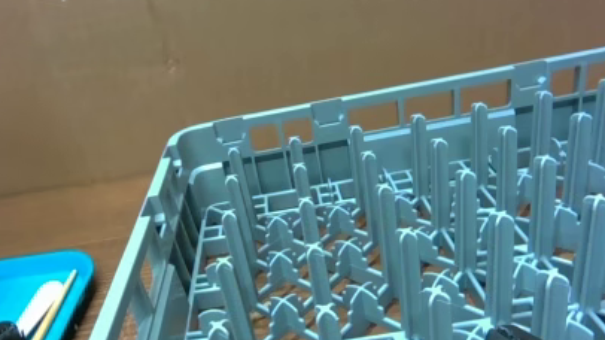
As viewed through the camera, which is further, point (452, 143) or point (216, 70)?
point (216, 70)

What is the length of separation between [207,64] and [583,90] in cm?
38.7

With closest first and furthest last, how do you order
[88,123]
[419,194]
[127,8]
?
[419,194]
[127,8]
[88,123]

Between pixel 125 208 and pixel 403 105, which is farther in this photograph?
pixel 125 208

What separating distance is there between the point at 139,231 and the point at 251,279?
0.316 ft

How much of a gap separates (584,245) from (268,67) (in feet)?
1.277

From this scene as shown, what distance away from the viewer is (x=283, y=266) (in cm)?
38.9

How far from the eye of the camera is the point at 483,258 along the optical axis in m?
0.367

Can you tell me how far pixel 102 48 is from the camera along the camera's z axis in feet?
1.850

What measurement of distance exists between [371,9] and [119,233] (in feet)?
1.228

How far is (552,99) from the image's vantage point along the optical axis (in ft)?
1.377

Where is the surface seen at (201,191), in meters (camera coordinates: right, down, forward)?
(-0.100, 0.021, 0.470)

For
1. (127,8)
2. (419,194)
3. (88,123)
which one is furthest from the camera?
(88,123)

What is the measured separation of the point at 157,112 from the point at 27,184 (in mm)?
223

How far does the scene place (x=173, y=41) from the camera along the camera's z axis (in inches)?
22.20

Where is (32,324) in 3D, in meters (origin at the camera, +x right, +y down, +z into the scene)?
(-0.223, 0.127, 0.375)

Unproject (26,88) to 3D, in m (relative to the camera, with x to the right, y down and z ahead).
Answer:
(-0.352, -0.104, 0.581)

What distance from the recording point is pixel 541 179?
1.109 ft

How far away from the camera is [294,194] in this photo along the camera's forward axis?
0.487 meters

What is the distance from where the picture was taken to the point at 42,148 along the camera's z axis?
2.021ft

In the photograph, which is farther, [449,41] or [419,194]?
[449,41]

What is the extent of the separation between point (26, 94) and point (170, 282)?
40.3 centimetres

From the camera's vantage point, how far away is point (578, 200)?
0.401 m
